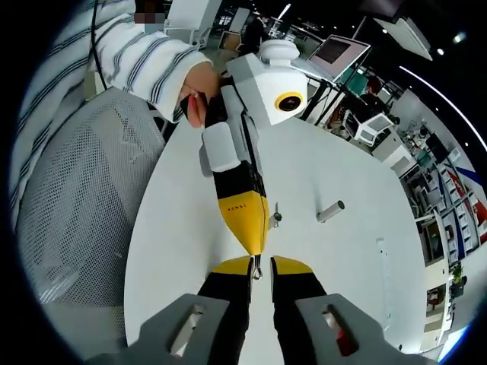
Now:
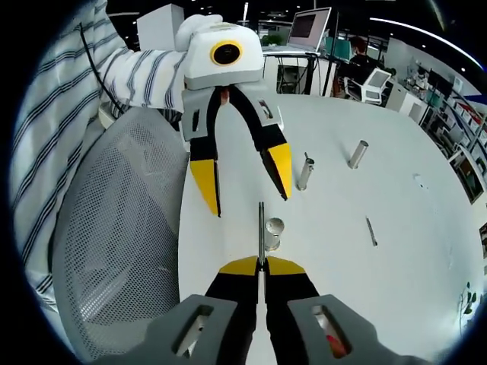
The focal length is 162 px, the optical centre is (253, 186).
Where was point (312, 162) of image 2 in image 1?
[279, 218]
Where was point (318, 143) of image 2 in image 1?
[295, 183]
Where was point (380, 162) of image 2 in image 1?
[349, 219]
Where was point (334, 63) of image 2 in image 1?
[343, 93]
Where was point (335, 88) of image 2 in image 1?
[334, 116]
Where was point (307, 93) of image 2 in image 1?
[305, 115]
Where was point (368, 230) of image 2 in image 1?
hidden
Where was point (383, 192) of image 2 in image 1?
[341, 252]
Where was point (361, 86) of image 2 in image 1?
[360, 124]
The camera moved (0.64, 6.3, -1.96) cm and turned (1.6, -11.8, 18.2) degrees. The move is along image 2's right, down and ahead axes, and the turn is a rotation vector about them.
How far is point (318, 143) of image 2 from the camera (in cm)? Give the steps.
In image 1: (295, 183)
Lens distortion: too large to triangulate
Depth ~ 34.2 cm
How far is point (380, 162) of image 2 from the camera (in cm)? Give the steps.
In image 1: (349, 219)
Lens distortion: too large to triangulate
Depth ~ 31.0 cm
